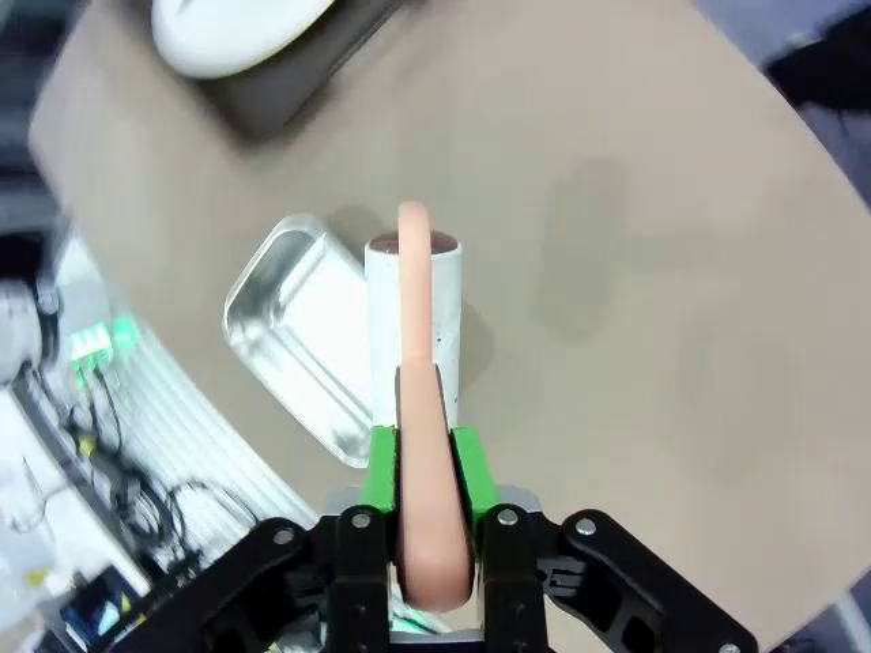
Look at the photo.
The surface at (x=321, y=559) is 31.6 centimetres above the table.
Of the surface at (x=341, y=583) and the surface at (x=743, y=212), the surface at (x=341, y=583) is higher.
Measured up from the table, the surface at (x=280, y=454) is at 0.0 centimetres.
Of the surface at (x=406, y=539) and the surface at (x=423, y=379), the surface at (x=406, y=539) is higher.
